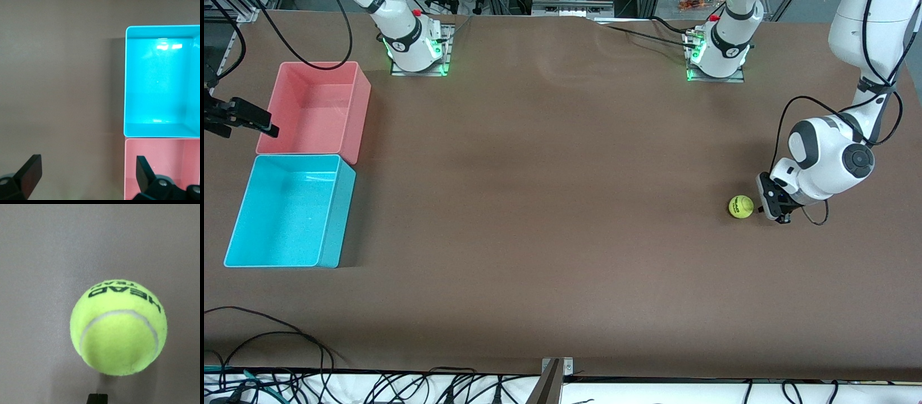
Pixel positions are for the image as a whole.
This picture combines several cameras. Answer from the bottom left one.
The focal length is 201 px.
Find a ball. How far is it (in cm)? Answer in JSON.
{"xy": [119, 327], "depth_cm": 11.3}
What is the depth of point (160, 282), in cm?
16.4
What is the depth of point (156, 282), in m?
0.164
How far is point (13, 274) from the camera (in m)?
0.163
